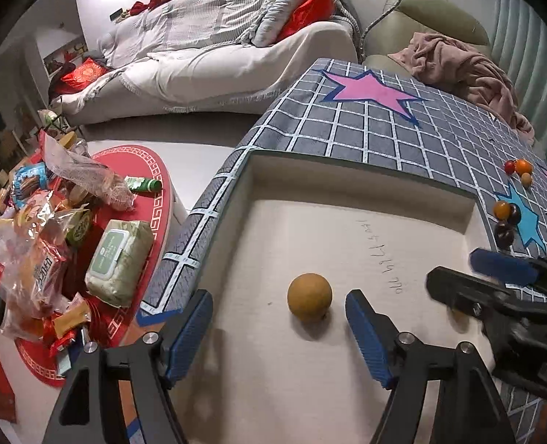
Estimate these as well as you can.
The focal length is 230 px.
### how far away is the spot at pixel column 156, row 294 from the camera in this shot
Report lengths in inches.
5.4 in.

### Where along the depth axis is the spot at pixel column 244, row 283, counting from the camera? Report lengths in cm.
14.4 cm.

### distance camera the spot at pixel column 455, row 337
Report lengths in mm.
Estimated at 107 mm.

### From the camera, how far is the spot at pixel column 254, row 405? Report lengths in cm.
Roughly 9.8 cm from the viewpoint.

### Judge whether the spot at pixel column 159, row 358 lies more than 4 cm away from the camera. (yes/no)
yes

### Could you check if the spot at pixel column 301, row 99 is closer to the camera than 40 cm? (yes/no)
yes

